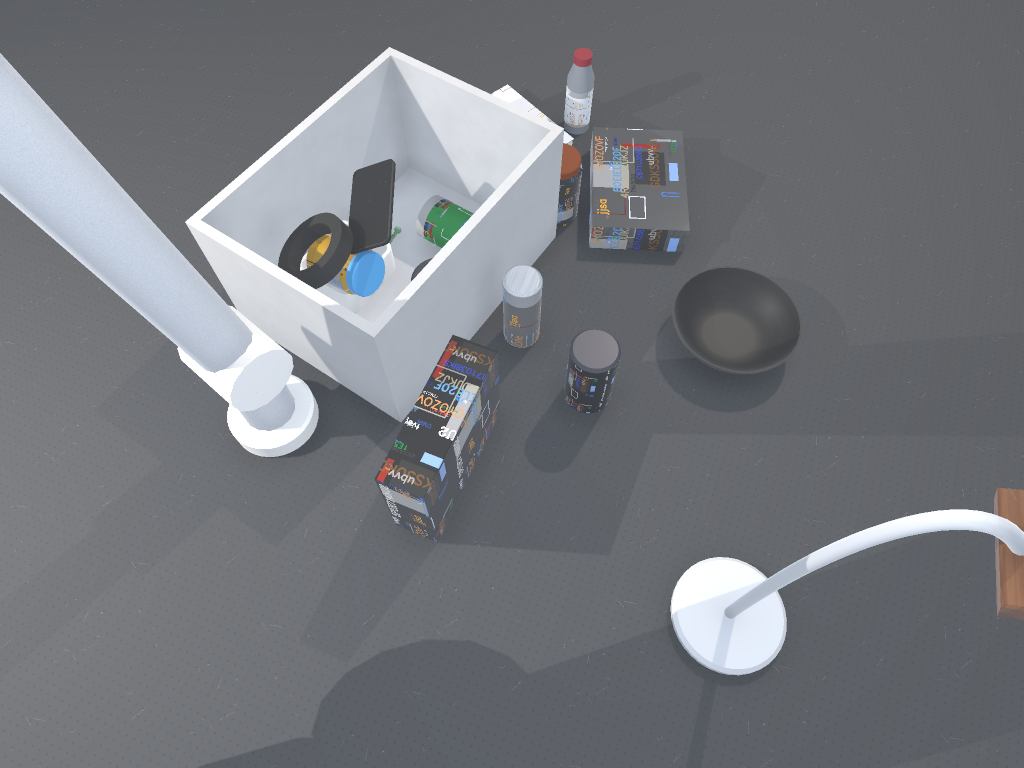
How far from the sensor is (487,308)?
1.053 meters

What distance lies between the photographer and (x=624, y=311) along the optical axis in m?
1.081

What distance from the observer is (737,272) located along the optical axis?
1061mm

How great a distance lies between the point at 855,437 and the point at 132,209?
0.904m

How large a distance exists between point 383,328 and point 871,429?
2.224 ft

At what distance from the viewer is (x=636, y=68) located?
1.347 meters

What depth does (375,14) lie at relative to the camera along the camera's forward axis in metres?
1.425

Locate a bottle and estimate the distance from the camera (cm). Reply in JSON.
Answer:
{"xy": [579, 93], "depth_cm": 118.7}

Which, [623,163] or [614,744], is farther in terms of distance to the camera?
[623,163]

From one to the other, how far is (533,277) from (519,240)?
0.341 feet

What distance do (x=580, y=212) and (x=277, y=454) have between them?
610mm

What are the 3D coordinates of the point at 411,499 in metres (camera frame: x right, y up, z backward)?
(-0.111, -0.127, -0.787)

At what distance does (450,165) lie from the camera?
3.765 ft

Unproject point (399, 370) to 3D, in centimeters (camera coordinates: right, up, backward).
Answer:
(-14.2, 1.7, -90.1)

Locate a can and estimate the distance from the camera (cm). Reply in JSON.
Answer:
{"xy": [522, 305], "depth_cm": 95.2}

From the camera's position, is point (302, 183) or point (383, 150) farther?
point (383, 150)

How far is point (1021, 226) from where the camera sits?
3.808 feet

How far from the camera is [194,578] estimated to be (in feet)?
2.916

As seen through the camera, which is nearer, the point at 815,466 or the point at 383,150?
the point at 815,466
